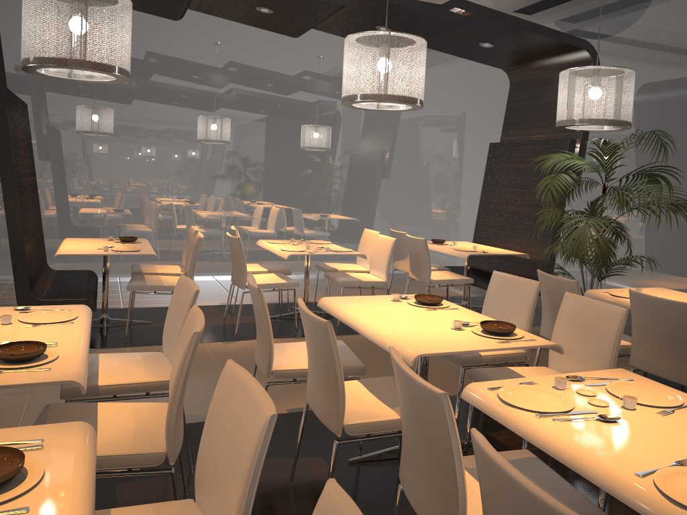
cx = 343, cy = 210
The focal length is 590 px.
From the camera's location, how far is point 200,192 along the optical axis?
7.78m

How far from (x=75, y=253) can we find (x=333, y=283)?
396 centimetres

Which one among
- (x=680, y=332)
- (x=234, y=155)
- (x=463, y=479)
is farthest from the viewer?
(x=234, y=155)

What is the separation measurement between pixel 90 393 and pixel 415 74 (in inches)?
117

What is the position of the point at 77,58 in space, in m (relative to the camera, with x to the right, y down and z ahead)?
(-1.55, -0.89, 3.45)

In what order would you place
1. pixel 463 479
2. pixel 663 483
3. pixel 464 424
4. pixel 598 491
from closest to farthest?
pixel 663 483 → pixel 463 479 → pixel 598 491 → pixel 464 424

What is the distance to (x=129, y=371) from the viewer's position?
2.80m

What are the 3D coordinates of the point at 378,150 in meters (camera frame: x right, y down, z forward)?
(0.52, -0.89, 8.71)

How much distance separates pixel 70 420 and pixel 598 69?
4.67 meters

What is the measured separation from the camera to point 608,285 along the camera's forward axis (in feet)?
24.4

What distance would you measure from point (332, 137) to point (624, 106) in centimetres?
423

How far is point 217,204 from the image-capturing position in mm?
7877

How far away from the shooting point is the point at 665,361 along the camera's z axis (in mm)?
3259

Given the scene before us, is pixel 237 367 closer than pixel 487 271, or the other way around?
pixel 237 367

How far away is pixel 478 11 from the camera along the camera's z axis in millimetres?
5716

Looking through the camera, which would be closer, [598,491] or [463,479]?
[463,479]

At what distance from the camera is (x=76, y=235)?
23.8 feet

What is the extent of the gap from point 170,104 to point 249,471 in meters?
6.80

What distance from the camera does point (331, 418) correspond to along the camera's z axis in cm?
237

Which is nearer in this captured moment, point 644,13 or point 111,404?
point 111,404

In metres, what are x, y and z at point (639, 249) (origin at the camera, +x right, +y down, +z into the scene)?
(3.51, 0.45, 7.02)

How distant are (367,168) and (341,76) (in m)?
1.38

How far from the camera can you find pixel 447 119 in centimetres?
911
